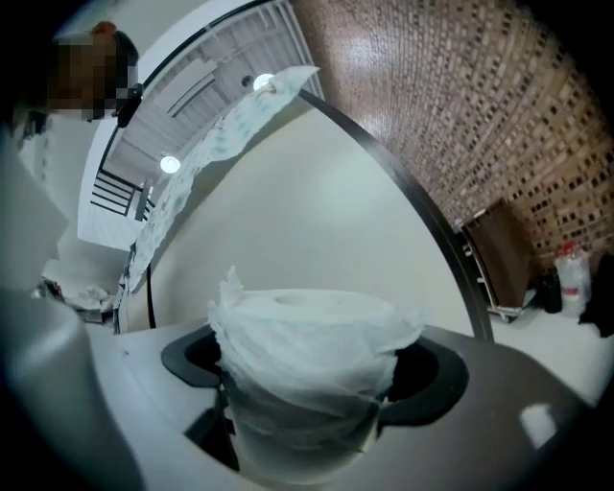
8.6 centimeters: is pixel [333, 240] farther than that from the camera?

yes

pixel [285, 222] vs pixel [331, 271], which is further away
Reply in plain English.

Pixel [285, 222] is deeper.

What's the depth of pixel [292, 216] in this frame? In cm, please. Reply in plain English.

I'd say 19 centimeters.

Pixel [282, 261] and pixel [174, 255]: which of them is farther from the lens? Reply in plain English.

Pixel [174, 255] is more distant.

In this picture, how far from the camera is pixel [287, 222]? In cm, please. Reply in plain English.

That's 19 centimeters.

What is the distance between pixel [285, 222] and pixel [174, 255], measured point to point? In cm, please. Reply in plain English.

About 40 centimeters apart.

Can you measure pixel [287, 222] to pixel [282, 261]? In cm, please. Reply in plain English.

About 5 centimeters apart.

